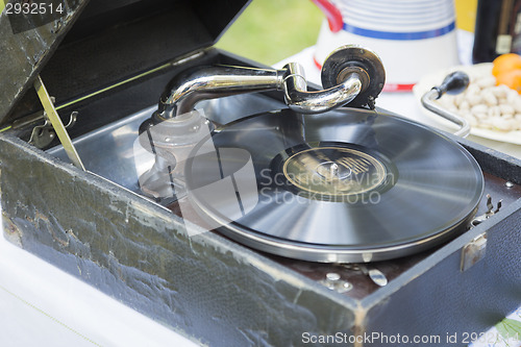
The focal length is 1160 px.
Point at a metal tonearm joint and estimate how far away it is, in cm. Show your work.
Location: (229, 80)
Edges: (163, 95), (383, 76)
Apparent size = sqrt((383 - 163)^2 + (95 - 76)^2) = 221 px
True size ≈ 20.2 cm
Distance from the camera = focal length * true size / apparent size = 1160 * 20.2 / 221 = 106.0 cm
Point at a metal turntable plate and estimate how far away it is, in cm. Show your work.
Location: (338, 184)
Edges: (188, 178), (481, 191)
Apparent size = sqrt((481 - 188)^2 + (191 - 178)^2) = 293 px
True size ≈ 24.6 cm
Distance from the camera = focal length * true size / apparent size = 1160 * 24.6 / 293 = 97.4 cm
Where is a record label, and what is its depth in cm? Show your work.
Location: (333, 172)
Edges: (282, 170), (386, 174)
Apparent size = sqrt((386 - 282)^2 + (174 - 170)^2) = 104 px
True size ≈ 8.8 cm
Distance from the camera = focal length * true size / apparent size = 1160 * 8.8 / 104 = 98.2 cm
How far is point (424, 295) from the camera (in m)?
0.869
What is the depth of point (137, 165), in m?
1.143
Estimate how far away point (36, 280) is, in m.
1.032
